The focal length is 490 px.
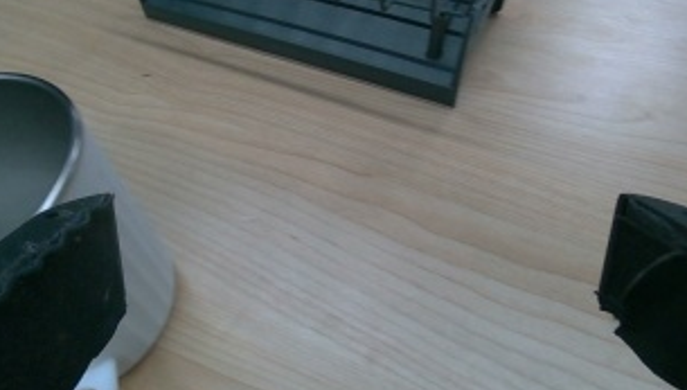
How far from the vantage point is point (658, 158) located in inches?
9.67

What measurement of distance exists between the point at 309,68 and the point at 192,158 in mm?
92

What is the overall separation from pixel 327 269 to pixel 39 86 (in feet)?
0.439

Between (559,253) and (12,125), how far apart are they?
226 millimetres

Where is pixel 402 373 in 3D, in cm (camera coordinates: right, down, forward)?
(2.3, 7.0, 19.5)

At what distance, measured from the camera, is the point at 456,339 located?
201 mm

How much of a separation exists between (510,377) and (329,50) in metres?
0.196

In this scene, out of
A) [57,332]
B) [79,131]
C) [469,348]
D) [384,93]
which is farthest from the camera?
[384,93]

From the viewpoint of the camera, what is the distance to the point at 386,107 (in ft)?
0.907

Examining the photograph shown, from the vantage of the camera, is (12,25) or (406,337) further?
(12,25)

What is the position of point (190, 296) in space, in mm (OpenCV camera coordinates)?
(-69, 45, 217)

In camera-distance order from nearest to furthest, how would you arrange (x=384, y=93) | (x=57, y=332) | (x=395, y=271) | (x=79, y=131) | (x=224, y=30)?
1. (x=57, y=332)
2. (x=79, y=131)
3. (x=395, y=271)
4. (x=384, y=93)
5. (x=224, y=30)

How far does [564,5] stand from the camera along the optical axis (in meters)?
0.317

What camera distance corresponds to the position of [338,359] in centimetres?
19.9

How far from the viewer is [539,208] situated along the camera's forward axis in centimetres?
23.4

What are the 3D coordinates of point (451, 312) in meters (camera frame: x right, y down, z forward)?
(0.045, 0.049, 0.207)

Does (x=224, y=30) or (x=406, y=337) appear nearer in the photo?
(x=406, y=337)

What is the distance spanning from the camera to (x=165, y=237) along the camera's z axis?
0.773 ft

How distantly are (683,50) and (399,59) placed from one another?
164 mm

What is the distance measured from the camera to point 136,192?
0.252 metres

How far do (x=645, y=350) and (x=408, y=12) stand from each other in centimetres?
24.5

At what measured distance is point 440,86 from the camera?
267 mm
